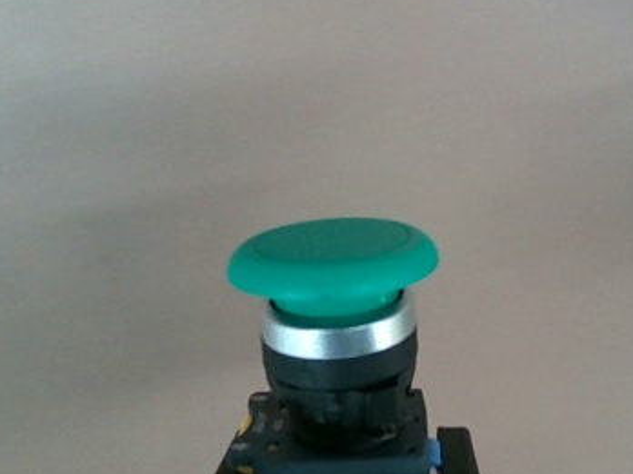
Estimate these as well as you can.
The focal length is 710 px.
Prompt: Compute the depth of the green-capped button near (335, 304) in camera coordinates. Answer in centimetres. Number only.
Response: 12.4

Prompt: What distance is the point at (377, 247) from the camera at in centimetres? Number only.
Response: 13.2

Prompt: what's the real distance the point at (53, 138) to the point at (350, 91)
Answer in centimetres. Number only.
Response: 12.4

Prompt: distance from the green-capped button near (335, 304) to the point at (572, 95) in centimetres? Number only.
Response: 19.4

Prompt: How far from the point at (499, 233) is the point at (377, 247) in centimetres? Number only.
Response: 18.0

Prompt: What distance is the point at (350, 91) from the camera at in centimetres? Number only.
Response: 28.4

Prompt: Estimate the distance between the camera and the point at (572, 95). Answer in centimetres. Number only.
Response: 27.5

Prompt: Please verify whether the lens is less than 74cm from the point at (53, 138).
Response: Yes

